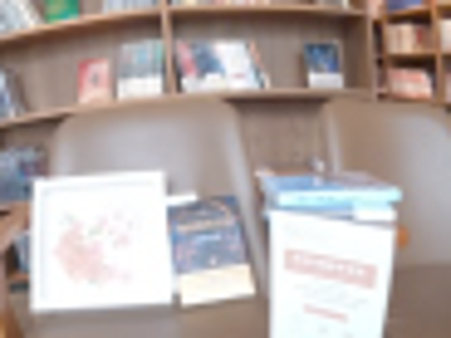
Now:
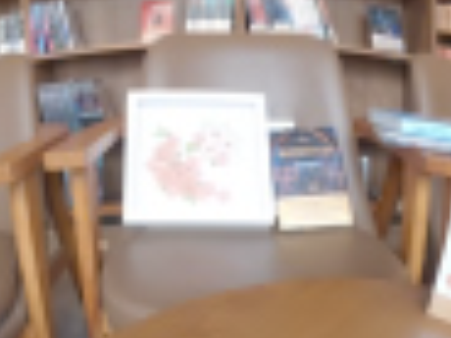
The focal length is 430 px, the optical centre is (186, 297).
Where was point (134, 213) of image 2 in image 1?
[43, 300]
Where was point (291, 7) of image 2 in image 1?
[222, 56]
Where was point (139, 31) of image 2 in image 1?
[78, 93]
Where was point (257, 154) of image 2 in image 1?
[157, 232]
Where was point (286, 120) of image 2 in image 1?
[188, 192]
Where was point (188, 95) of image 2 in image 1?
[91, 178]
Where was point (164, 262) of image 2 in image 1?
out of view
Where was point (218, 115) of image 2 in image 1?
[119, 196]
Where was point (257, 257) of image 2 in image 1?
out of view
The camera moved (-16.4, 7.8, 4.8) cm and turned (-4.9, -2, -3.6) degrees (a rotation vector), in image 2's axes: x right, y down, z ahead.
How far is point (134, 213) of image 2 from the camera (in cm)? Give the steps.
Match in image 1: (43, 300)
Lens distortion: too large to triangulate
Estimated depth ≈ 83.4 cm
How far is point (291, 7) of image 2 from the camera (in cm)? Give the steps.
Match in image 1: (222, 56)
Lens distortion: too large to triangulate
Estimated depth ≈ 143.7 cm
